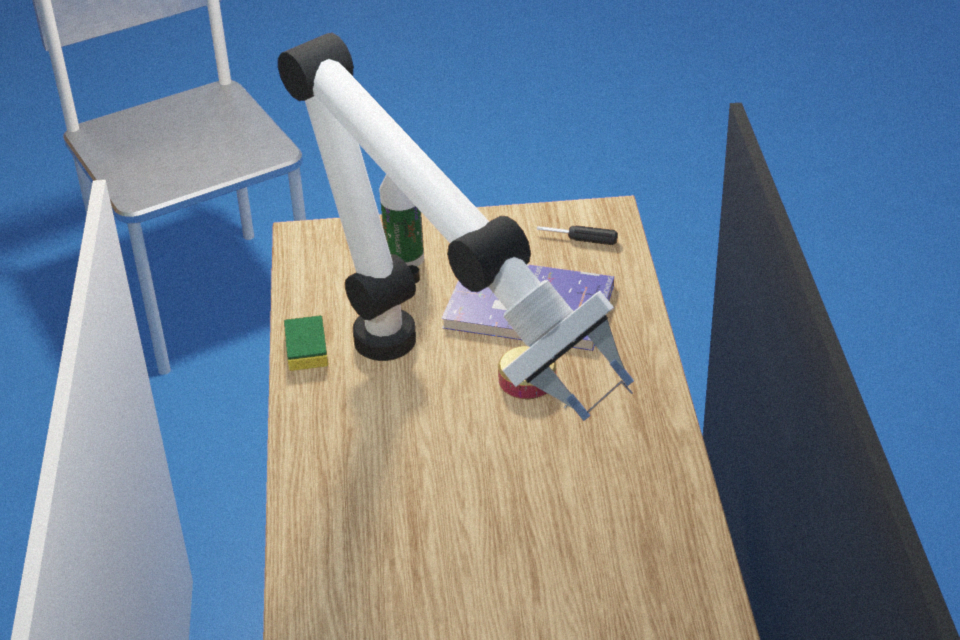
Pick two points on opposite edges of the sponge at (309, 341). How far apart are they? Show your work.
Actual size ≈ 5.6 cm
Edges: (286, 345), (324, 340)
Apparent size = sqrt((324 - 286)^2 + (345 - 340)^2) = 38 px
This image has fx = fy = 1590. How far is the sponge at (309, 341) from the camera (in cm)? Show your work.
Depth = focal length * actual size / apparent size = 1590 * 5.6 / 38 = 234.3 cm
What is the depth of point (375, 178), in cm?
427.9
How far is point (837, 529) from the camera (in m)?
2.124
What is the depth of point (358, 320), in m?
2.379
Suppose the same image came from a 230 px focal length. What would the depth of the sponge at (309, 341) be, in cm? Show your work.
Depth = focal length * actual size / apparent size = 230 * 5.6 / 38 = 33.9 cm
